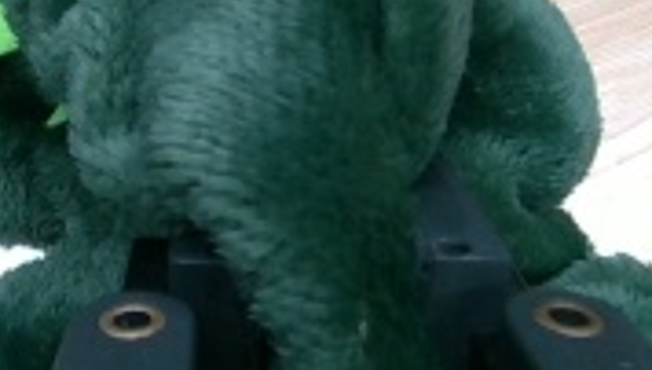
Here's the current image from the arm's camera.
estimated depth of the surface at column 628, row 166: 342 millimeters
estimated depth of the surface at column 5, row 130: 131 millimeters
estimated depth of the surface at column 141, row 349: 68 millimeters
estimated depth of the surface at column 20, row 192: 130 millimeters
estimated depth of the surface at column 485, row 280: 77 millimeters
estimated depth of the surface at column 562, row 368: 69 millimeters
